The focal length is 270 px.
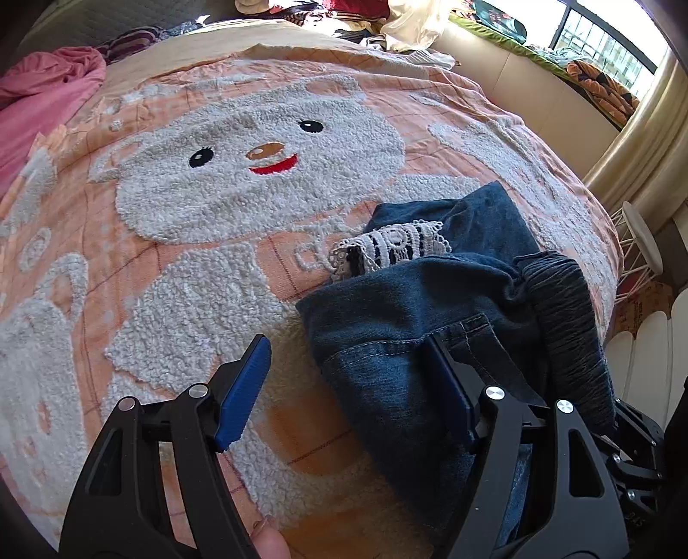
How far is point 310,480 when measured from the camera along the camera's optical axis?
10.1cm

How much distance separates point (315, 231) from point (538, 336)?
153 mm

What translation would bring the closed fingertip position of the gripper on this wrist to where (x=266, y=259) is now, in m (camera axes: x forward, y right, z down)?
(0.029, -0.047, -0.044)

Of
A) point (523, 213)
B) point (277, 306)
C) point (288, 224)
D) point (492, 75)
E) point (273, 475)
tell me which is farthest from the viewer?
point (492, 75)

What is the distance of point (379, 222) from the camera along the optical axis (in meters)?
0.163

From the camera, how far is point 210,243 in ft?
0.518

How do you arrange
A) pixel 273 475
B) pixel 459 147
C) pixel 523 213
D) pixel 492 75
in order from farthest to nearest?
pixel 492 75, pixel 459 147, pixel 523 213, pixel 273 475

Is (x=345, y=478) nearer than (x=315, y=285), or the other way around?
(x=345, y=478)

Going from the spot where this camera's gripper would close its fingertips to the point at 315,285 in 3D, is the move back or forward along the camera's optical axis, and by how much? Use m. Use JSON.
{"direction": "forward", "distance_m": 0.026}

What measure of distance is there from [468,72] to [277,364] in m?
1.891

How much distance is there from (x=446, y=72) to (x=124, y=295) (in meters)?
0.624

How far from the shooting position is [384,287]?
0.114 meters

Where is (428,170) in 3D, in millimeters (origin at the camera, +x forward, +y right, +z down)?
(235, 82, -101)

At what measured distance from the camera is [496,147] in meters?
0.292

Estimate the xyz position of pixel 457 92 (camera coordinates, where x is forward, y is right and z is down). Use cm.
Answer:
(36.2, 20.6, -32.8)

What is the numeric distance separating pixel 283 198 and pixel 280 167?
37 millimetres

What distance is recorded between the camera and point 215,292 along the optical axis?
14.3cm

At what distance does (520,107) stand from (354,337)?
1.773 metres

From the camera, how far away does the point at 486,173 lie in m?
0.247

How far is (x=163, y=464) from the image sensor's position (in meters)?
0.090

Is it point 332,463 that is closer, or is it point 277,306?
point 332,463

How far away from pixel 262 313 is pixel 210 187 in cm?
11.6

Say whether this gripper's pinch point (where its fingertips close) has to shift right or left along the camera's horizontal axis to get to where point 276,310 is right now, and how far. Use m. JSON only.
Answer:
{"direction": "left", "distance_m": 0.037}

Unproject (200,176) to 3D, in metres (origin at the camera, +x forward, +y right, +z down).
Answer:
(0.186, -0.118, -0.082)

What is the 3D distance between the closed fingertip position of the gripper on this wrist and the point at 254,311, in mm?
53

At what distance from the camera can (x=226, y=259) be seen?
155mm

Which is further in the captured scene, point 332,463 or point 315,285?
point 315,285
